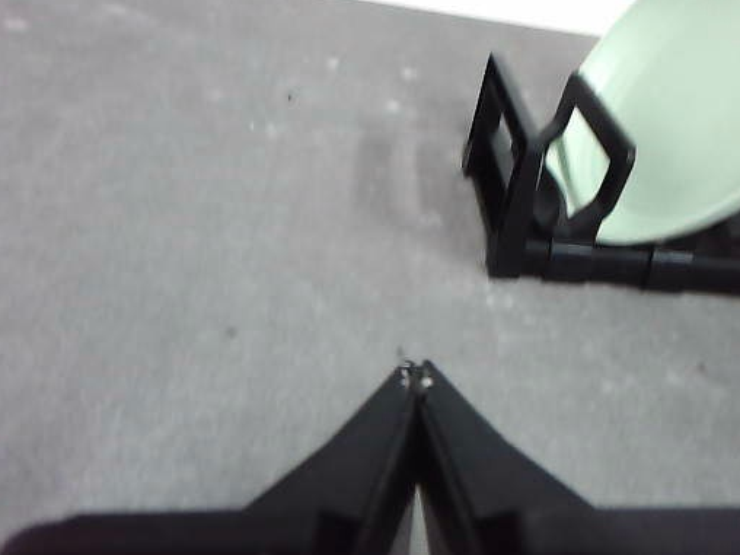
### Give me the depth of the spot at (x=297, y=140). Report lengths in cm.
43.2 cm

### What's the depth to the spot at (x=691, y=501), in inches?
9.7 in

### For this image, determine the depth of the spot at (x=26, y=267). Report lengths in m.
0.306 m

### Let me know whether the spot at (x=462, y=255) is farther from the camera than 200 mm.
yes

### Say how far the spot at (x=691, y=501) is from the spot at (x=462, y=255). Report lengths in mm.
162 mm

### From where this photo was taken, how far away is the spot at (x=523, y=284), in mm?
343 mm

